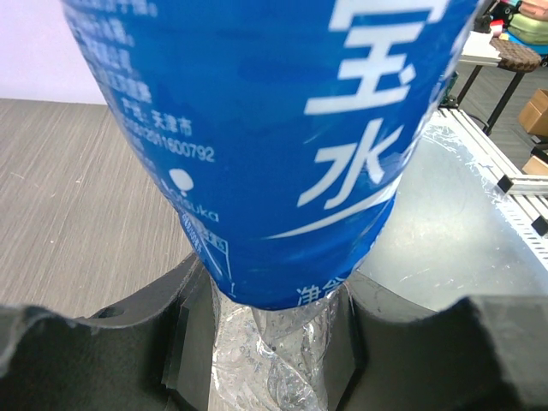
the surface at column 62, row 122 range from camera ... 0.652 meters
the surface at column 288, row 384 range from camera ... 0.124 meters
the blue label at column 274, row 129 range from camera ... 0.046 meters
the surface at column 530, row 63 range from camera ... 1.832 meters
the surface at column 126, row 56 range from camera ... 0.043 meters
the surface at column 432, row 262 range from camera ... 0.523 meters
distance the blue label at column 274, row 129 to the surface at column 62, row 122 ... 0.750 meters
